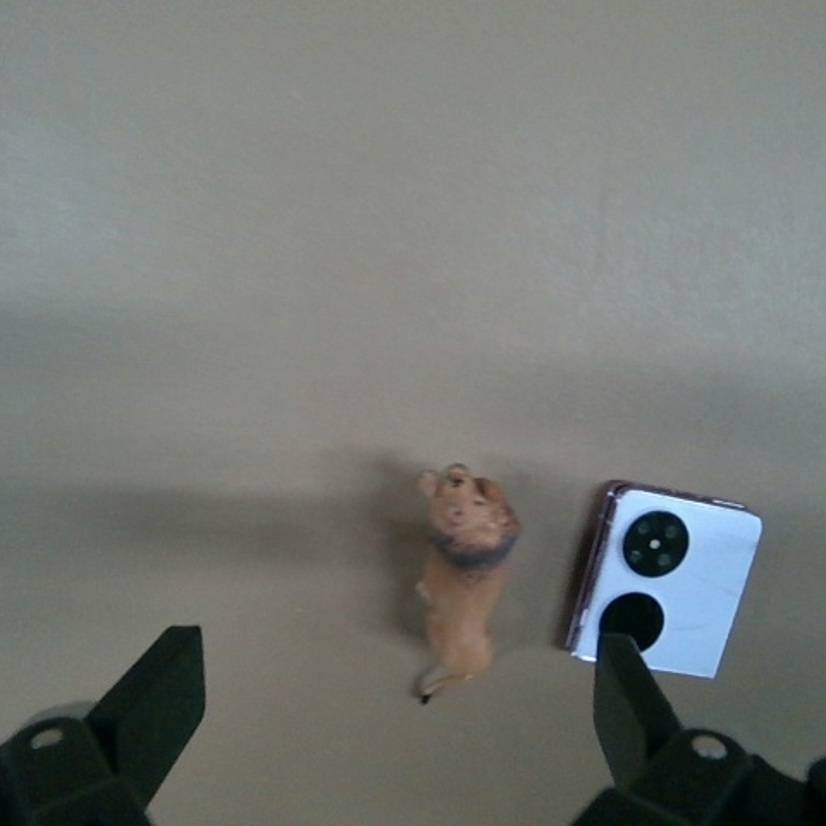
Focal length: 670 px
If a vertical line is drawn on the image halfway between the lion and the phone, is the phone to its left or right?
=> right
If the robot grabbed at the view's centre and missed the phone, which way should the next attempt move, left or right?
=> right
